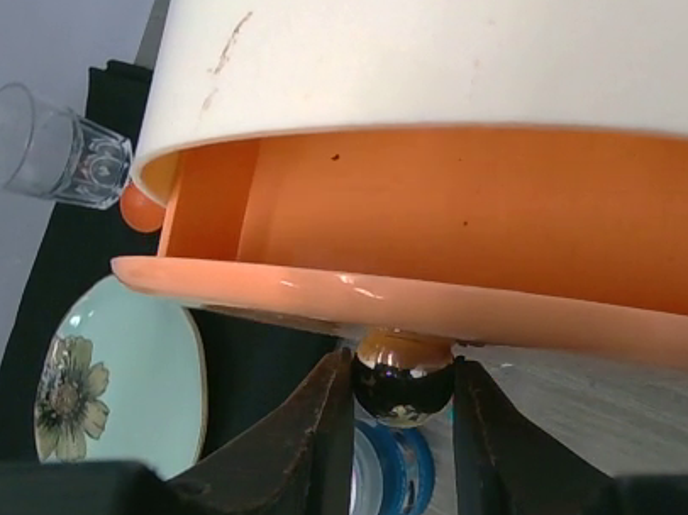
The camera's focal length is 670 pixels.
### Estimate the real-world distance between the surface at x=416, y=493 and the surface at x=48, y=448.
It's about 13.3in.

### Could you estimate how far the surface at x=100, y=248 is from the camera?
The depth is 22.6in.

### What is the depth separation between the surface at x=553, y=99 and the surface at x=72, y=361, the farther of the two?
Estimated 18.2in.

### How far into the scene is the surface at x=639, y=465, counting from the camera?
Its depth is about 11.6in.

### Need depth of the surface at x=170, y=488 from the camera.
Close to 1.7in.

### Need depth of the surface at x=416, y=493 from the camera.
Maybe 13.6in.

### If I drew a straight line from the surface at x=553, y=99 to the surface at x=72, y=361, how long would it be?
About 21.1in apart.

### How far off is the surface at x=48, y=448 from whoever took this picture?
Roughly 21.5in from the viewpoint.

